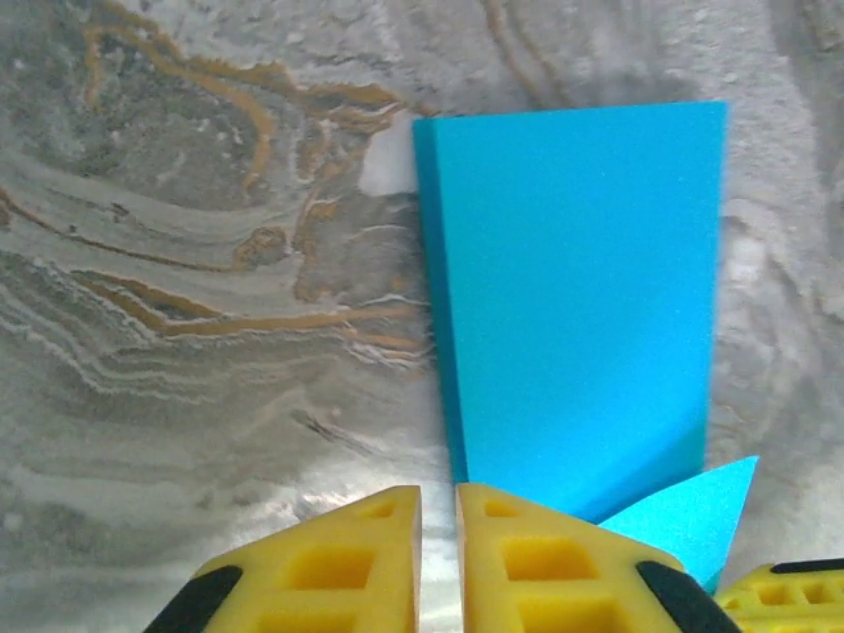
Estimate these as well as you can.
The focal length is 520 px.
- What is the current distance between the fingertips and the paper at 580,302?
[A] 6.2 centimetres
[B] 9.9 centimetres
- A
